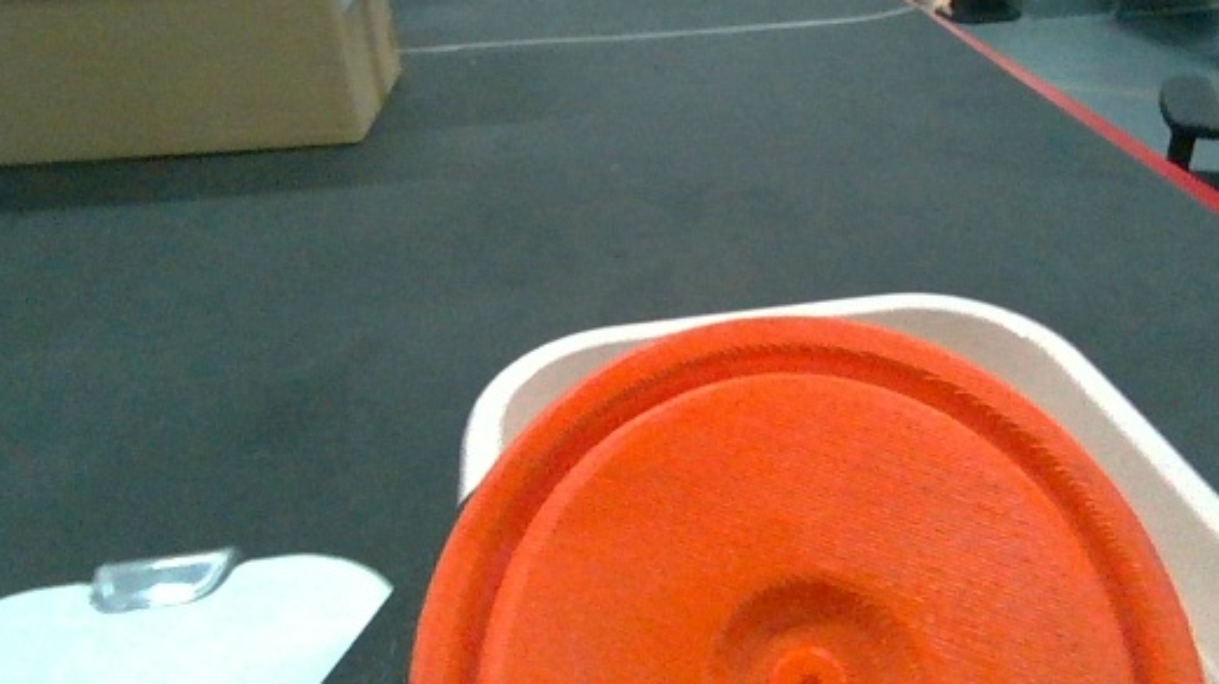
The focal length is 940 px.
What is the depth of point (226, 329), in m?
0.697
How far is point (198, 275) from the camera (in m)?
0.774
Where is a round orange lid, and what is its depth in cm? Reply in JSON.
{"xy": [791, 593], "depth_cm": 6.4}
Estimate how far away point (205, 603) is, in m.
0.448
